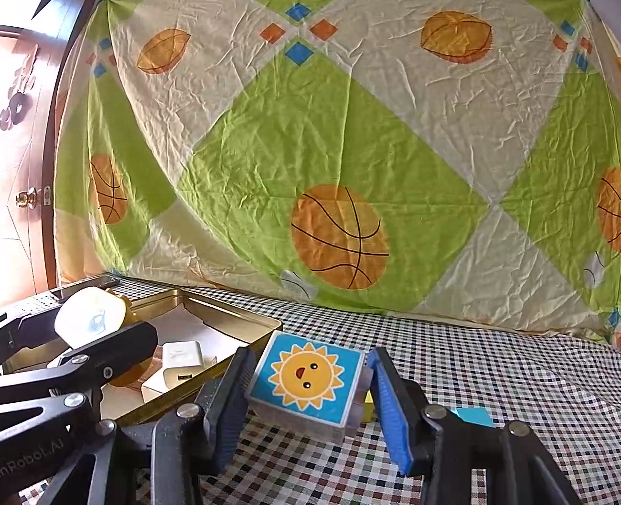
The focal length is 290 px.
Seen from the camera, the spot at pixel (185,267) lies at a depth of 54cm.
Measured from the camera, the farther of the spot at pixel (315,98) and the spot at pixel (192,248) is the spot at pixel (192,248).
From the lens, the spot at pixel (278,152) is about 44cm away.
Checking the spot at pixel (89,281) against the spot at pixel (551,338), the one with less depth is the spot at pixel (551,338).
